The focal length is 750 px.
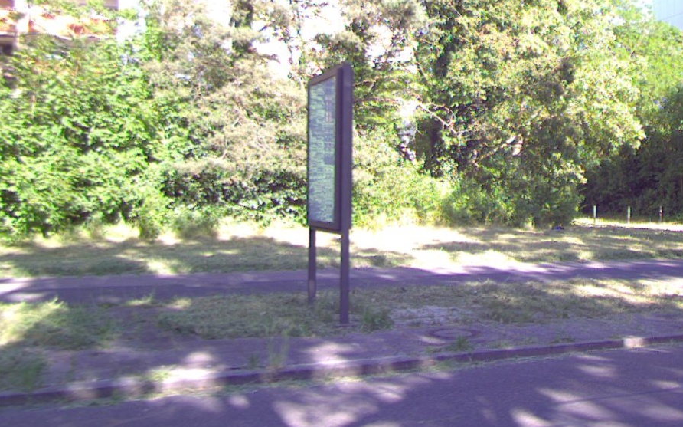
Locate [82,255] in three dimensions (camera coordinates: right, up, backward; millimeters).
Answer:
(-4631, -719, -14667)

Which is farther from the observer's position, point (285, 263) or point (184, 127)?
point (184, 127)

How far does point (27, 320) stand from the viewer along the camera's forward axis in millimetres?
8923

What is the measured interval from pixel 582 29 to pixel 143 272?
2977cm

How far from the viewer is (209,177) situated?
20770 mm

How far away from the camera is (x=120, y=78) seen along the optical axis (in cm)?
2049

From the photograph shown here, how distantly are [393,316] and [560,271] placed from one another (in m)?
5.37

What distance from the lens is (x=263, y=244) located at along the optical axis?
17.4m

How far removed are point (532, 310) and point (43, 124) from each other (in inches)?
552

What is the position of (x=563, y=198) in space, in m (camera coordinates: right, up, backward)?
(9.97, 0.63, -32.86)

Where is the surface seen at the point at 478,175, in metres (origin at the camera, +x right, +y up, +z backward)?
(5.55, 1.47, -29.85)

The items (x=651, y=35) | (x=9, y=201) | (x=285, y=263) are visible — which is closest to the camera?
(x=285, y=263)

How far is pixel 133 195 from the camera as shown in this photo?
20.2m

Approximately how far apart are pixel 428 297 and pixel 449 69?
621 inches

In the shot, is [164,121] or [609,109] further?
[609,109]

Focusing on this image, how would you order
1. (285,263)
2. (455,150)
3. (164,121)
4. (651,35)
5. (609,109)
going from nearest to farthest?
(285,263), (164,121), (455,150), (609,109), (651,35)

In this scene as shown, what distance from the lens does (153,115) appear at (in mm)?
21137

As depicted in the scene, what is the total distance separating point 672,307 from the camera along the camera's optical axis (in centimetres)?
997

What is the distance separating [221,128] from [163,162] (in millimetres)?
1874

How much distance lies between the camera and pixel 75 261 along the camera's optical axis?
1390 cm

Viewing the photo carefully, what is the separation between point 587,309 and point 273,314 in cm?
415

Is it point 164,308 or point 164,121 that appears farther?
point 164,121

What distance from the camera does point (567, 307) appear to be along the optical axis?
1000 cm
